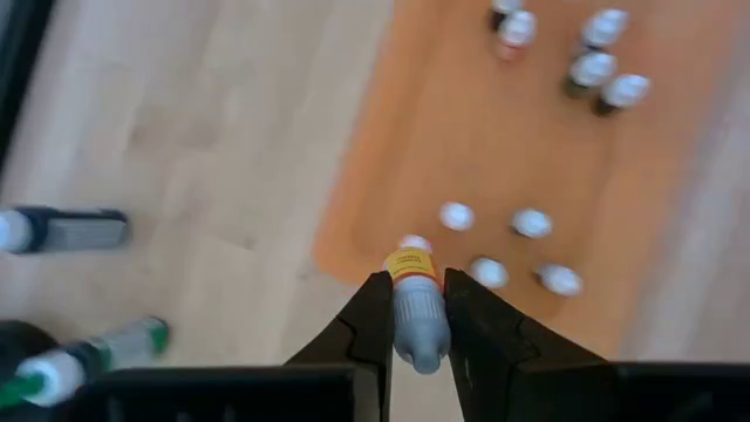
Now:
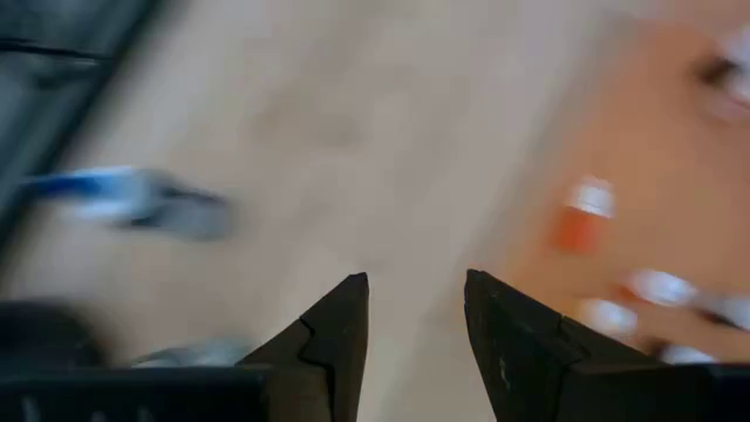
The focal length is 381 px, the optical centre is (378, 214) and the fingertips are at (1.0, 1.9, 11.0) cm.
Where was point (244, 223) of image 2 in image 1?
[144, 229]
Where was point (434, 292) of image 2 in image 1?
[300, 251]
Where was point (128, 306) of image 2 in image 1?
[67, 308]
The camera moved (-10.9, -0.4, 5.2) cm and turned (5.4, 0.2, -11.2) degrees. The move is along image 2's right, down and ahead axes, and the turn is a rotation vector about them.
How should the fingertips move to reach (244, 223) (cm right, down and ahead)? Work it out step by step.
Same point in image 1: (144, 229)
Lens distortion: small
Corrected for the turn = (144, 229) rotated by (-5.4, -0.2, 11.2) degrees = (140, 219)
Disparity in x = 140 − 244 = -104 px
Pixels from centre = 140 − 378 = -238 px
Depth = (focal length × move right − pixels from centre × move ahead) / disparity = (381 × (-10.9) − (-238) × 5.2) / (-104) = (-4152.9 − (-1237.6)) / (-104) = -2915.3 / (-104) = 28.0 cm
Right of the camera = (x − centre x) × depth / focal length = (244 − 378) × 28.0 / 381 = -9.8 cm
Down from the camera = (y − centre y) × depth / focal length = (223 − 214) × 28.0 / 381 = 0.7 cm
From the fingertips = (right, down, depth) − fingertips = (-9.8, 0.7, 28.0) − (1.0, 1.9, 11.0) = (-10.8, -1.2, 17.0) cm
Between the fingers? no
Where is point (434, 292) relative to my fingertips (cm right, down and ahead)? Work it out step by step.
Same point in image 1: (300, 251)
Lens distortion: small
Corrected for the turn = (300, 251) rotated by (-5.4, -0.2, 11.2) degrees = (288, 271)
Disparity in x = 288 − 434 = -146 px
Pixels from centre = 288 − 378 = -90 px
Depth = (focal length × move right − pixels from centre × move ahead) / disparity = (381 × (-10.9) − (-90) × 5.2) / (-146) = (-4152.9 − (-468)) / (-146) = -3684.9 / (-146) = 25.2 cm
Right of the camera = (x − centre x) × depth / focal length = (434 − 378) × 25.2 / 381 = 3.7 cm
Down from the camera = (y − centre y) × depth / focal length = (292 − 214) × 25.2 / 381 = 5.2 cm
From the fingertips = (right, down, depth) − fingertips = (3.7, 5.2, 25.2) − (1.0, 1.9, 11.0) = (2.7, 3.3, 14.2) cm
Between the fingers? no
